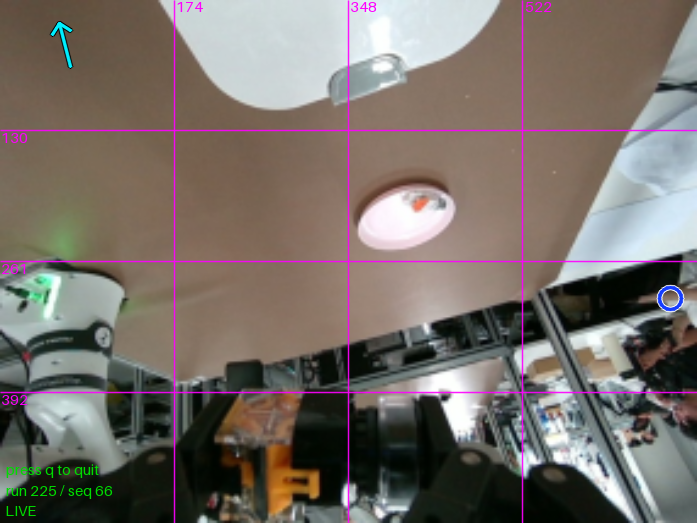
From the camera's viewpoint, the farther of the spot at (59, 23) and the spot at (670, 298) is the spot at (670, 298).
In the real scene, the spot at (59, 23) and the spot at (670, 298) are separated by 241 cm, point to point.
